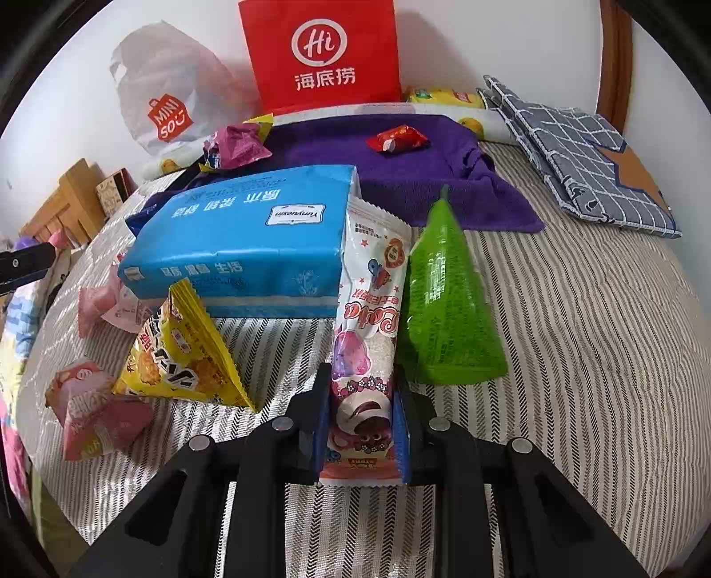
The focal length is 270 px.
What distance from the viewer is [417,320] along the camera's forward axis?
0.11 metres

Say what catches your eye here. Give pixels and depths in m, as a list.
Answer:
- checked cushion [573,150]: 0.236 m
- red candy [397,138]: 0.260 m
- yellow packet [182,351]: 0.097 m
- blue tissue pack [240,231]: 0.119 m
- green packet [444,303]: 0.109 m

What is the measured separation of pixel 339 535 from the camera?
0.09 metres

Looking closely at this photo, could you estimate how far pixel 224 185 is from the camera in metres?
0.15

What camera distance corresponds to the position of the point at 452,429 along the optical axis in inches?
2.93

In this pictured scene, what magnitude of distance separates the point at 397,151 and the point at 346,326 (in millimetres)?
249

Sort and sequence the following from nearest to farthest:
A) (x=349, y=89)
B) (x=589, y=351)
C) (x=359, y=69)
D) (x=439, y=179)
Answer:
(x=589, y=351), (x=439, y=179), (x=359, y=69), (x=349, y=89)

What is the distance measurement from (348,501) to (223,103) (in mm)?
523

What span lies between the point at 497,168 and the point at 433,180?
0.514 feet

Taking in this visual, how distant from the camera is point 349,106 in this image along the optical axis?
30.8cm

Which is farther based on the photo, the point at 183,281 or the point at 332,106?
the point at 332,106

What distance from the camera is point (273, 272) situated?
0.393 feet

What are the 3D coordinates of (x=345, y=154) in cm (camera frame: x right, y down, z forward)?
(-1.9, -17.0, 28.2)

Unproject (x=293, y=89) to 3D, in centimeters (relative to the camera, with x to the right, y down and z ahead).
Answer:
(-10.6, -33.3, 32.1)

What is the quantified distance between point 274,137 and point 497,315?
0.35 meters

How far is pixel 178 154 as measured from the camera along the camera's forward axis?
34.0 centimetres

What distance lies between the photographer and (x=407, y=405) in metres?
0.09

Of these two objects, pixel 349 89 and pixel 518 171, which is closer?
pixel 518 171
